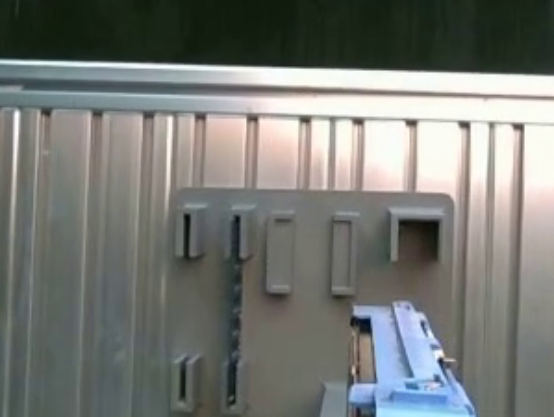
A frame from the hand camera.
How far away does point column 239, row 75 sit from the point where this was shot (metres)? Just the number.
0.552
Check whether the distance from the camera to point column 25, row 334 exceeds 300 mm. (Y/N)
Y
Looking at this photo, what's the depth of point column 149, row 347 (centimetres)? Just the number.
56.9
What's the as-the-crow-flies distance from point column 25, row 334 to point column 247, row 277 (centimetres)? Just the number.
17.7
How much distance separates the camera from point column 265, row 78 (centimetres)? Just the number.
54.9
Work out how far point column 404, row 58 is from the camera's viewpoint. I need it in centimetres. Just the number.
132.3
